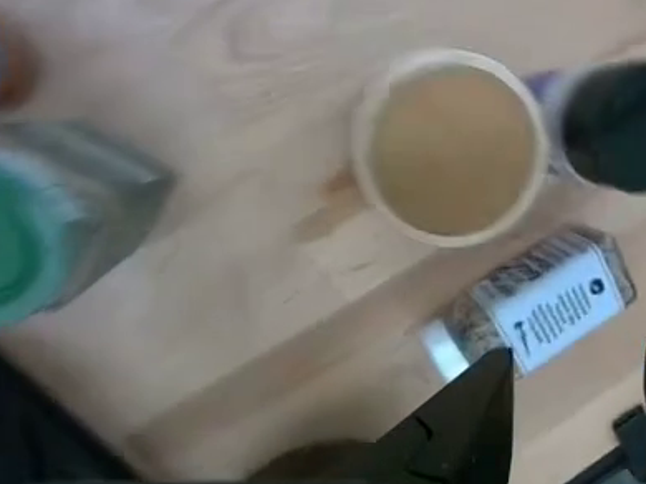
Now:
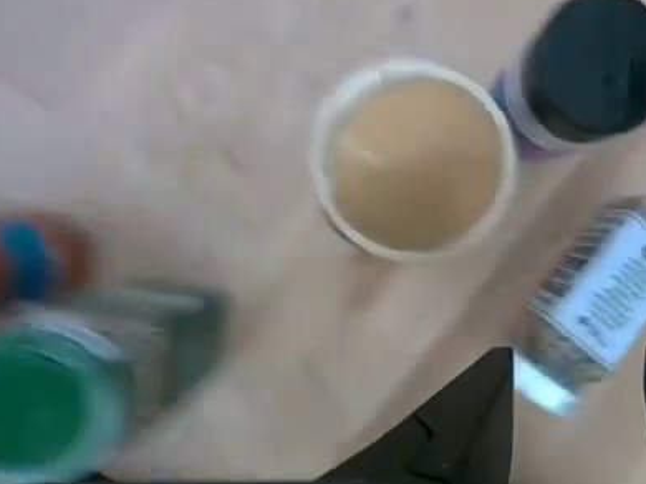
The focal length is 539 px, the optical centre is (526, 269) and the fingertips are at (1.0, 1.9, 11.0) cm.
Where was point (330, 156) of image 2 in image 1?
[382, 111]
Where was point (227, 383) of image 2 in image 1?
[143, 261]
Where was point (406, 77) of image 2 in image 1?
[477, 68]
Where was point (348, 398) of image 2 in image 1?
[265, 320]
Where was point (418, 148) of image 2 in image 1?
[462, 135]
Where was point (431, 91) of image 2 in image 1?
[493, 90]
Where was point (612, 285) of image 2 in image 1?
[554, 303]
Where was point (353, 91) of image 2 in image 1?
[426, 61]
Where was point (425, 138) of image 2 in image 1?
[472, 129]
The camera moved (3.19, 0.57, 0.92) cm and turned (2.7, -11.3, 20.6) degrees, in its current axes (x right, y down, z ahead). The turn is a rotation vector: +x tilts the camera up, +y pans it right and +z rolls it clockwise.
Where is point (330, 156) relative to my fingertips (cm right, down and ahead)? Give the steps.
Match in image 1: (382, 111)
Lens distortion: small
Without the rotation = (382, 111) rotated by (-2.7, 11.3, -20.6) degrees = (451, 183)
Parallax in x = 451 - 330 = 121 px
Pixels from centre = 451 - 526 = -75 px
Depth = (focal length * move right - pixels from centre * move ahead) / parallax = (539 * 3.19 - (-75) * 0.92) / 121 = (1719.41 - (-69)) / 121 = 1788.41 / 121 = 14.8 cm
Right of the camera = (x - centre x) * depth / focal length = (330 - 526) * 14.8 / 539 = -5.4 cm
Down from the camera = (y - centre y) * depth / focal length = (156 - 269) * 14.8 / 539 = -3.1 cm
From the fingertips = (right, down, depth) - fingertips = (-5.4, -3.1, 14.8) - (1.0, 1.9, 11.0) = (-6.4, -5.0, 3.8) cm
Between the fingers? no
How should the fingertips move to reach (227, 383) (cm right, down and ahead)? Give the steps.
Match in image 1: (143, 261)
Lens distortion: small
Without the rotation = (143, 261) rotated by (-2.7, 11.3, -20.6) degrees = (304, 390)
Parallax in x = 304 - 227 = 77 px
Pixels from centre = 304 - 526 = -222 px
Depth = (focal length * move right - pixels from centre * move ahead) / parallax = (539 * 3.19 - (-222) * 0.92) / 77 = (1719.41 - (-204.24)) / 77 = 1923.65 / 77 = 25.0 cm
Right of the camera = (x - centre x) * depth / focal length = (227 - 526) * 25.0 / 539 = -13.9 cm
Down from the camera = (y - centre y) * depth / focal length = (383 - 269) * 25.0 / 539 = 5.3 cm
From the fingertips = (right, down, depth) - fingertips = (-13.9, 5.3, 25.0) - (1.0, 1.9, 11.0) = (-14.9, 3.4, 14.0) cm
Between the fingers? no
